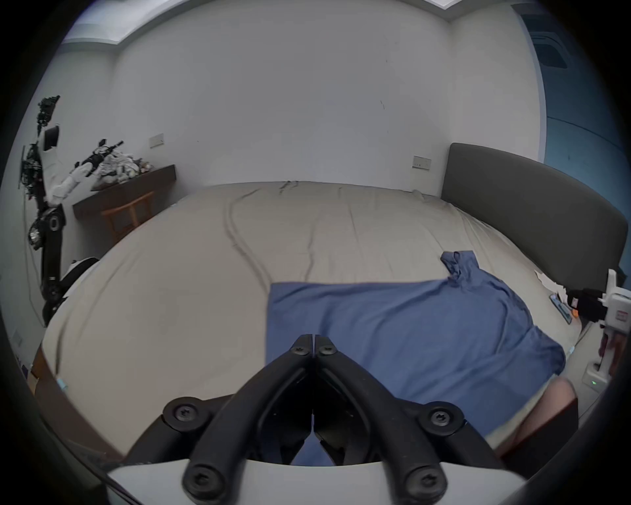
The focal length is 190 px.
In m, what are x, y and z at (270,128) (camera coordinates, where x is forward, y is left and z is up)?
(1.087, 0.313, 0.863)

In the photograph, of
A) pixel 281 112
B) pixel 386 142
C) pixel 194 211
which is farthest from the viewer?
pixel 386 142

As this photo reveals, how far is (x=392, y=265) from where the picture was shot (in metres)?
0.483

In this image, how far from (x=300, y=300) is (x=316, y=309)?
39 millimetres

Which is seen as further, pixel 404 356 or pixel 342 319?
pixel 342 319

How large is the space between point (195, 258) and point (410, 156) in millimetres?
1524

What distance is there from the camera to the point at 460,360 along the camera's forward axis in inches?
9.27

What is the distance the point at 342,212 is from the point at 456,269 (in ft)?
1.659

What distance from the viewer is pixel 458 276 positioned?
43.5 centimetres

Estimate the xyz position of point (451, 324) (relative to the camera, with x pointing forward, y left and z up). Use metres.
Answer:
(0.305, -0.284, -0.150)

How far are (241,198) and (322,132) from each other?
28.62 inches

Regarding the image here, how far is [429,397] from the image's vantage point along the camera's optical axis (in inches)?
7.55

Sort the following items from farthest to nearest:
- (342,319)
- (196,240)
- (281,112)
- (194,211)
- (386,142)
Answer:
(386,142)
(281,112)
(194,211)
(196,240)
(342,319)

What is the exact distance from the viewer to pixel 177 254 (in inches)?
18.92

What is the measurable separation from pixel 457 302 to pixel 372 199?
2.578 feet

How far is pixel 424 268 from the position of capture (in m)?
0.473

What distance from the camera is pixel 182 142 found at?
1050 mm

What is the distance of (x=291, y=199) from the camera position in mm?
936

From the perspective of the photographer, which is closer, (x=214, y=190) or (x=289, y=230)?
(x=289, y=230)

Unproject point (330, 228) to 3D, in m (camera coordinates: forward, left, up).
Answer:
(0.656, -0.052, 0.087)

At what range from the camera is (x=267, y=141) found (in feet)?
3.731

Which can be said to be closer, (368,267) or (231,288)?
(231,288)

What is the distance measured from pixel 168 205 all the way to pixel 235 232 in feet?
4.302
